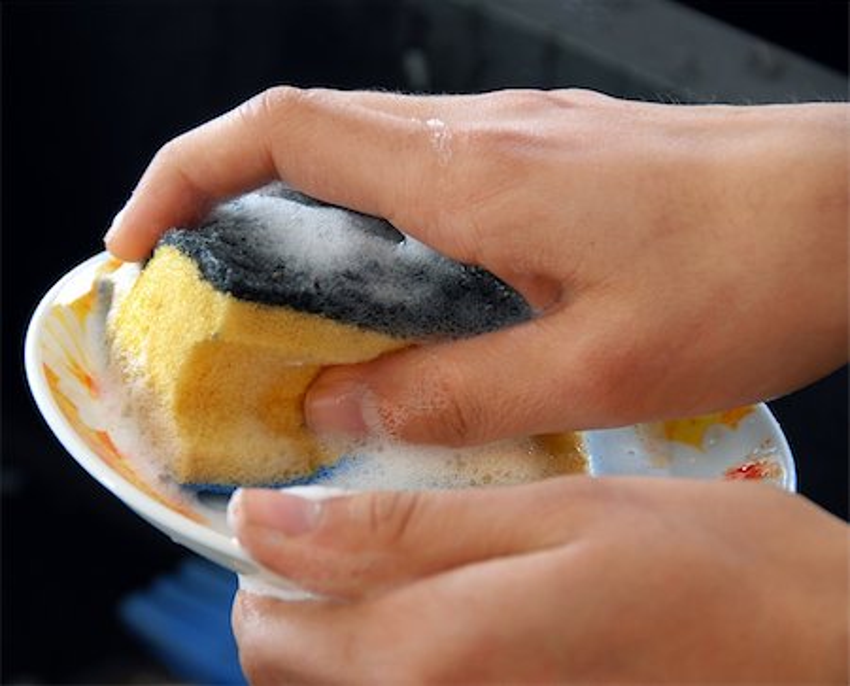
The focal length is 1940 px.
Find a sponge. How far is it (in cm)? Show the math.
Pixel: (278, 325)
Opposite edges: (131, 386), (478, 269)
Size in the image = sqrt((478 - 131)^2 + (386 - 269)^2) = 366 px
True size ≈ 7.8 cm
Distance = focal length * true size / size in the image = 1940 * 7.8 / 366 = 41.3 cm
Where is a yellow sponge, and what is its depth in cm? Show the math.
Pixel: (229, 371)
Opposite edges: (119, 303), (331, 458)
Size in the image = sqrt((331 - 119)^2 + (458 - 303)^2) = 263 px
True size ≈ 5.5 cm
Distance = focal length * true size / size in the image = 1940 * 5.5 / 263 = 40.6 cm
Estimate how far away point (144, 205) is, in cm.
42.9
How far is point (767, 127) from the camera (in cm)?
43.2
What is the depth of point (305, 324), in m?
0.406
